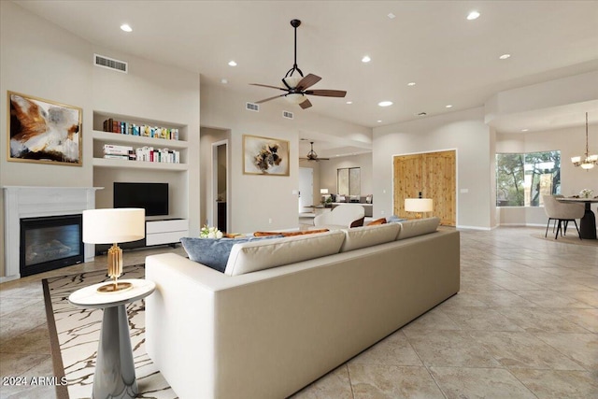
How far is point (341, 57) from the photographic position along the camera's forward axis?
5.02 m

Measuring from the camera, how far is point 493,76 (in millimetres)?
5969

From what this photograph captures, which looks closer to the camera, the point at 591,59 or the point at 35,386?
the point at 35,386

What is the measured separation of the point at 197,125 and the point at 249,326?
203 inches

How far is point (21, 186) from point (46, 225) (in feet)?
1.96

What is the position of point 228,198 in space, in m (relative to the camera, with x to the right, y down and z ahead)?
(-1.62, -0.02, 6.84)

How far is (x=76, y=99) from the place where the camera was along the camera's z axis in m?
4.45

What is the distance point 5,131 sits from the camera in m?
3.71

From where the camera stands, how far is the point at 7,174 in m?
3.76

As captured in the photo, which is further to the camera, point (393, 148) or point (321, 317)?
point (393, 148)

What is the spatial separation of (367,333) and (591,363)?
141 cm

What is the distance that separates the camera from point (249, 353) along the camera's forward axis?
1.41 meters

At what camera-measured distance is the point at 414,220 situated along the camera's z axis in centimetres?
288

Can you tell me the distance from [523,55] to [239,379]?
6376 mm

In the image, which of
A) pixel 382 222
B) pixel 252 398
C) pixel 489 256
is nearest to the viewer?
pixel 252 398

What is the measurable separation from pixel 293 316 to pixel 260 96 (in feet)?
20.8

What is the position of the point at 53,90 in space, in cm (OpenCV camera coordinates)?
(-345, -154, 420)

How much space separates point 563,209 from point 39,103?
1007cm

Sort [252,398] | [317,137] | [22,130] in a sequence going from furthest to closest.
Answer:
[317,137] → [22,130] → [252,398]

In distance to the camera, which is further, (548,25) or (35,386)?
(548,25)

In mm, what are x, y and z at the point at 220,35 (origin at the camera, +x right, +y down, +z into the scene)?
(-1133, -2388, 4340)

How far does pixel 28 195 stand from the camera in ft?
12.7

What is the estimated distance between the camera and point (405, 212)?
982cm
